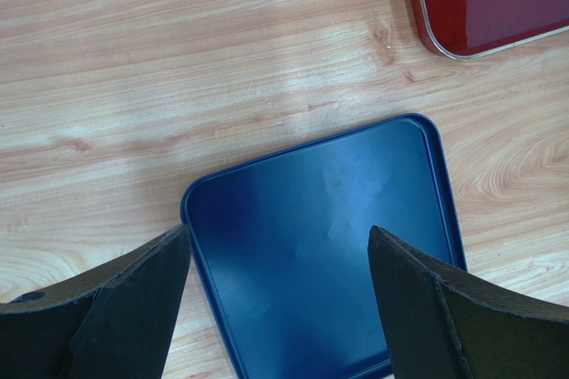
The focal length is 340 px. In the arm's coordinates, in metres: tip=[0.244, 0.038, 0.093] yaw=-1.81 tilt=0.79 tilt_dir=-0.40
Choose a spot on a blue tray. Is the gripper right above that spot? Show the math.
Blue tray: pixel (282, 213)
Where the gripper would land: (258, 209)
Error right in the image ≈ 0.016 m
Error up in the image ≈ -0.003 m
Image right, in the arm's axes = (cos(yaw), sin(yaw)) = (cos(-1.81), sin(-1.81)) = (-0.237, -0.972)
Image up, in the arm's axes = (-sin(yaw), cos(yaw)) = (0.972, -0.237)
Move = error right * image right + error up * image up = 0.016 * (-0.237, -0.972) + (-0.003) * (0.972, -0.237) = (-0.007, -0.015) m
Goal = tip + move = (0.244, 0.038) + (-0.007, -0.015) = (0.237, 0.023) m
Distance to move = sqrt((-0.007)^2 + (-0.015)^2) = 0.017 m
Lined up (within 0.02 m)? 0.017 < 0.02, so yes
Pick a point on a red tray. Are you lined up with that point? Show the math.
Red tray: pixel (469, 28)
Where the gripper would land: (258, 209)
Error right in the image ≈ 0.152 m
Error up in the image ≈ 0.130 m
Image right, in the arm's axes = (cos(yaw), sin(yaw)) = (cos(-1.81), sin(-1.81)) = (-0.237, -0.972)
Image up, in the arm's axes = (-sin(yaw), cos(yaw)) = (0.972, -0.237)
Move = error right * image right + error up * image up = 0.152 * (-0.237, -0.972) + 0.130 * (0.972, -0.237) = (0.090, -0.179) m
Goal = tip + move = (0.244, 0.038) + (0.090, -0.179) = (0.334, -0.141) m
Distance to move = sqrt(0.090^2 + (-0.179)^2) = 0.200 m
Lined up (within 0.02 m)? 0.200 >= 0.02, so no
